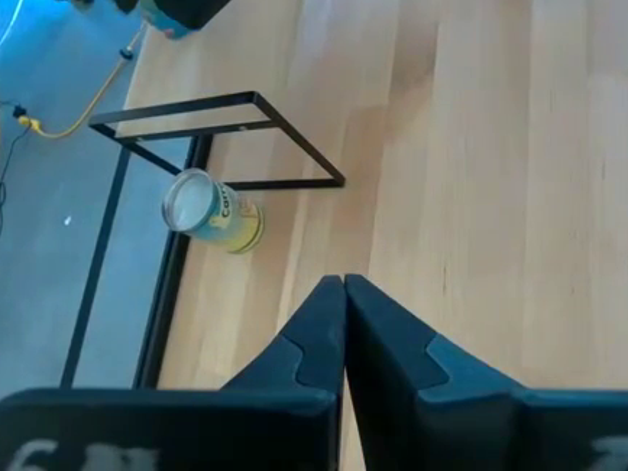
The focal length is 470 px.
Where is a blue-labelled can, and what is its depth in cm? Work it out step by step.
Pixel: (209, 213)
Edge pixels: (168, 191), (259, 236)
Apparent span = √((259 - 168)² + (236 - 191)²) = 102 px
Real span ≈ 11.1 cm
Depth = focal length × real span / apparent span = 470 × 11.1 / 102 = 51.1 cm
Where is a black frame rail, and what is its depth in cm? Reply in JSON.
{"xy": [248, 97], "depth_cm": 36.8}
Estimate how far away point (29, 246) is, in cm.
216.1
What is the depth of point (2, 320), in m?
2.08
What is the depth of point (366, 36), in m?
0.56
